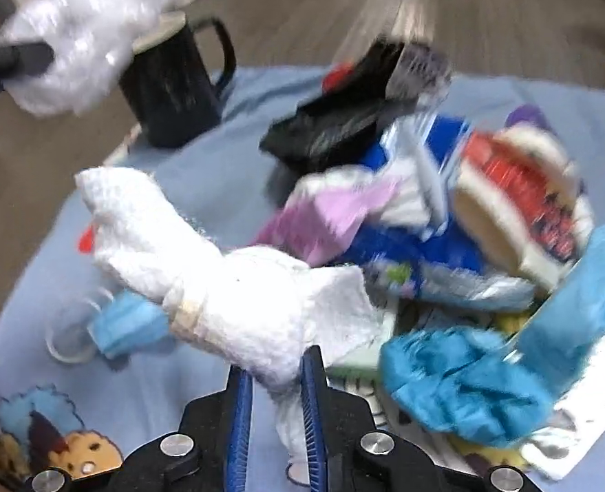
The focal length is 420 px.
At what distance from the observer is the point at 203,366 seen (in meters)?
0.23

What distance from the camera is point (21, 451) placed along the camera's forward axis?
0.676 feet

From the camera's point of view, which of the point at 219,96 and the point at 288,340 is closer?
the point at 288,340

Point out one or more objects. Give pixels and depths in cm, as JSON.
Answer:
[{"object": "blue glove", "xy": [458, 383], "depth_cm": 16.4}]

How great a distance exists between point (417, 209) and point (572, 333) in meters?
0.09

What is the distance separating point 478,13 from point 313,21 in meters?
0.49

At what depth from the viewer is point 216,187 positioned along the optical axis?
33.3 cm

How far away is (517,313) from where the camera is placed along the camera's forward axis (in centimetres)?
18.8

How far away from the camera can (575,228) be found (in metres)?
0.21

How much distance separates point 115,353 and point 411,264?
17.9cm

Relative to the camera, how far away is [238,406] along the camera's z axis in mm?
89

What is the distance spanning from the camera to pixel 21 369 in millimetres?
255

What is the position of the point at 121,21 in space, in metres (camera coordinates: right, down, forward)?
(-0.089, -0.113, 0.177)

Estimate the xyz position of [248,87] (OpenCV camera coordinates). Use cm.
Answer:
(-5.3, -16.0, 40.6)

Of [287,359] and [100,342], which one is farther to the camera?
[100,342]

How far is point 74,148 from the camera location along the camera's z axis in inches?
40.74

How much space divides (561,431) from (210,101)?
14.77 inches

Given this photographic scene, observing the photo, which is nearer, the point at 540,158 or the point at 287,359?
the point at 287,359
